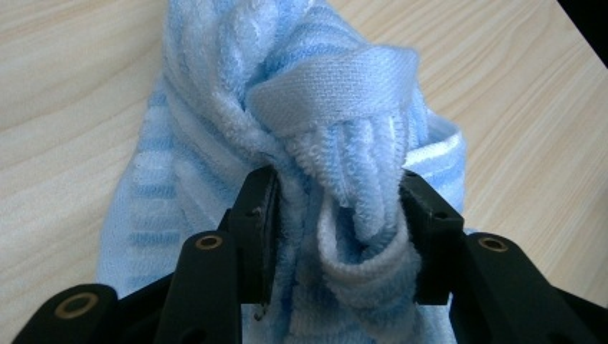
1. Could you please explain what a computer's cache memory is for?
It keeps frequently used data close to the processor so it can be accessed quickly.
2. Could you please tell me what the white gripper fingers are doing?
The fingers are black, and they're pinching the cloth.
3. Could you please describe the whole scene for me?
A light blue striped terry cloth is bunched up between two black gripper fingers. Beneath it is a pale surface with a wood-grain pattern. Dark areas are visible at the upper right corner and along the right edge.
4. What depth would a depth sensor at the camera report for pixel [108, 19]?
14.7 cm.
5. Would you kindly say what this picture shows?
It shows a black two-fingered gripper pinching a crumpled blue cloth over a light wood-grain surface.
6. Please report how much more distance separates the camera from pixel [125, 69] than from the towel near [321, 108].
6.8 cm.
